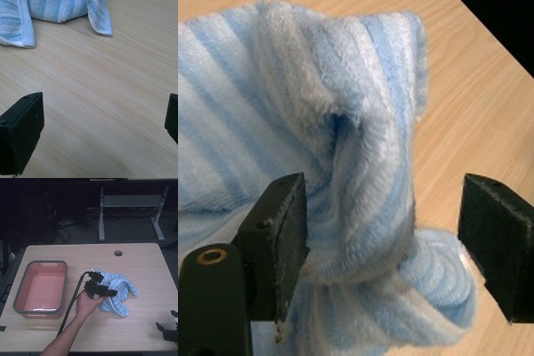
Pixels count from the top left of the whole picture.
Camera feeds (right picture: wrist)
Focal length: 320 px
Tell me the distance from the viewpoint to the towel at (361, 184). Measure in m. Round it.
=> About 0.10 meters.
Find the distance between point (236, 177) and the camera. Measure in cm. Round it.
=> About 14 centimeters.
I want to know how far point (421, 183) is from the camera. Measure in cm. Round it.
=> About 22 centimeters.
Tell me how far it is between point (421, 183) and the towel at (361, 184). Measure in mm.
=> About 134 millimeters.
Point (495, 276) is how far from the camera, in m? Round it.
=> About 0.08 meters.
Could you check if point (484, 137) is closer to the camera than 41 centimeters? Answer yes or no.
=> Yes.
